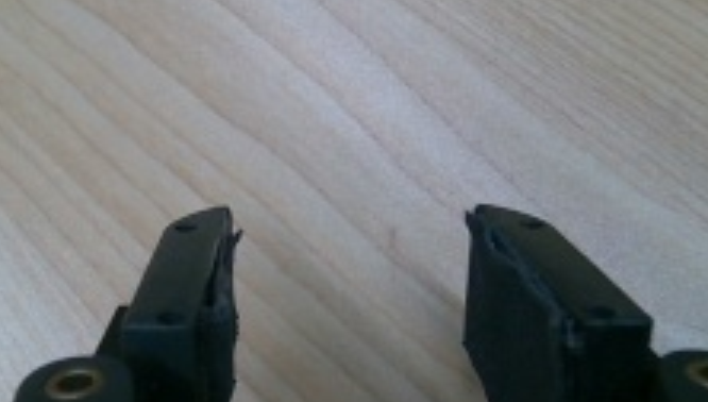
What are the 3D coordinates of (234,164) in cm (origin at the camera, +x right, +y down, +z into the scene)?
(-2.4, -0.7, 13.5)

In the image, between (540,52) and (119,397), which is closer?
(119,397)

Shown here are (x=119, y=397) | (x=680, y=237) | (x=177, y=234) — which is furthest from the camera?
(x=680, y=237)

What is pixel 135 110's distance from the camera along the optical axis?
14.0 cm

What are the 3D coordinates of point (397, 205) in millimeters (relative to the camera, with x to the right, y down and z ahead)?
(8, 1, 131)

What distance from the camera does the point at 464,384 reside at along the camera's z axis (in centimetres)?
11.7

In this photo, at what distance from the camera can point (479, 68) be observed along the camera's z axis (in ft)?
0.465

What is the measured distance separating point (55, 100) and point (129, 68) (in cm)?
1.7

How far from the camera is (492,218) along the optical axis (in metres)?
0.093

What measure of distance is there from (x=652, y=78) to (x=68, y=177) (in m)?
0.116

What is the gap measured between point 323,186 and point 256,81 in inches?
1.09

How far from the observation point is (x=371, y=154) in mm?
135

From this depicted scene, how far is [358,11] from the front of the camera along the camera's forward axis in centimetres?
14.8

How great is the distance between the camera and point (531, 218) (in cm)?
9.3

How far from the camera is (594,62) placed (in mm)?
141

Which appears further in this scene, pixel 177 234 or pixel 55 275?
pixel 55 275

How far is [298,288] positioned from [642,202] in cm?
6.4

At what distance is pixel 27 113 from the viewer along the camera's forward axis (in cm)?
14.1

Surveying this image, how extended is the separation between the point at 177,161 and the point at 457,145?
0.180ft

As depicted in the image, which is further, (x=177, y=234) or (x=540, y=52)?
(x=540, y=52)

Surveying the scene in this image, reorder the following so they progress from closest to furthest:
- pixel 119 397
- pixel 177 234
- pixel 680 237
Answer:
pixel 119 397 → pixel 177 234 → pixel 680 237

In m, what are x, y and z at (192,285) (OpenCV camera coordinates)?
(-0.018, 0.009, 0.076)

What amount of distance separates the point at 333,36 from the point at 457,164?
0.038 metres
